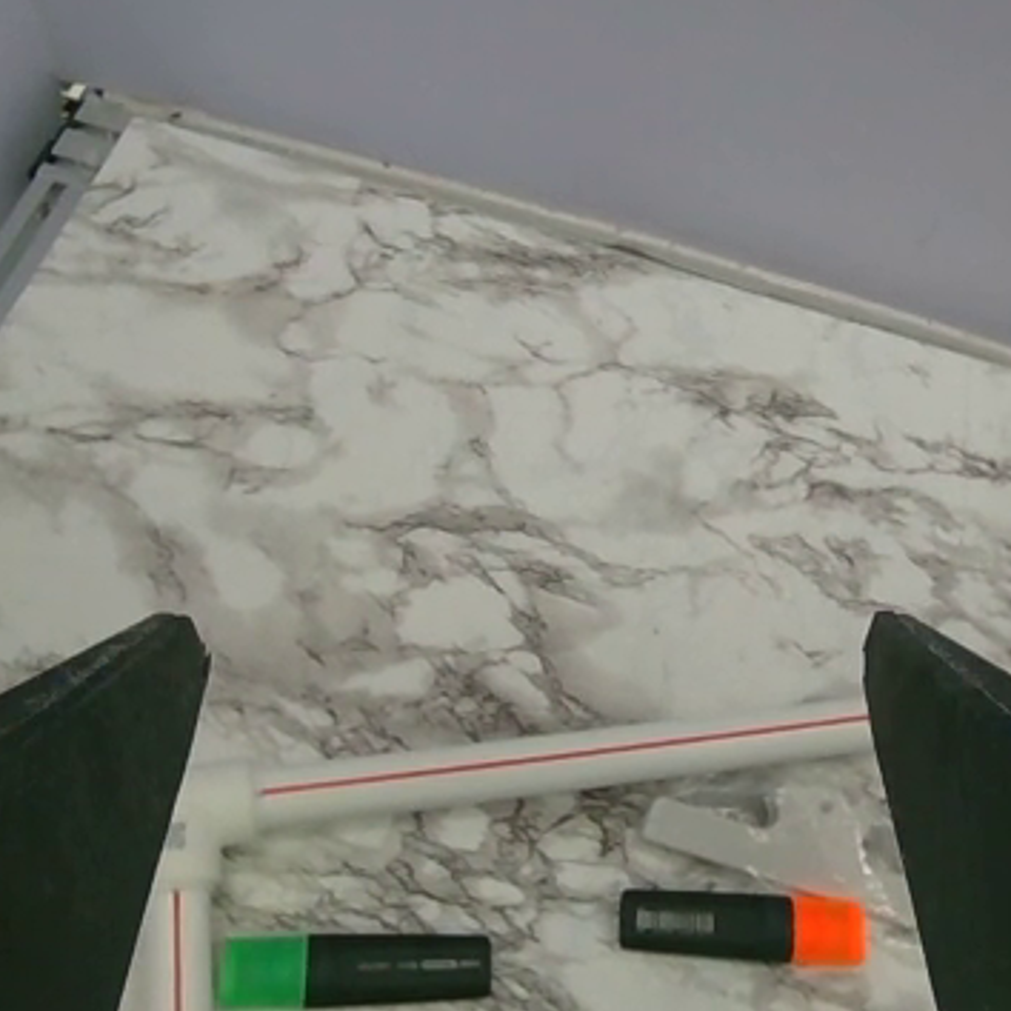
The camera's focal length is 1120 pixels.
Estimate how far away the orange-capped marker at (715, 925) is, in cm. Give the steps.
True size ≈ 10.6 cm
Opposite edges: (620, 920), (865, 934)
Apparent size = √((865 - 620)² + (934 - 920)²) = 245 px
Distance from the camera = focal length × true size / apparent size = 1120 × 10.6 / 245 = 48.5 cm
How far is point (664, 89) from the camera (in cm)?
58.4
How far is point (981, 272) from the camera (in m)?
0.641
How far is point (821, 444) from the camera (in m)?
0.616
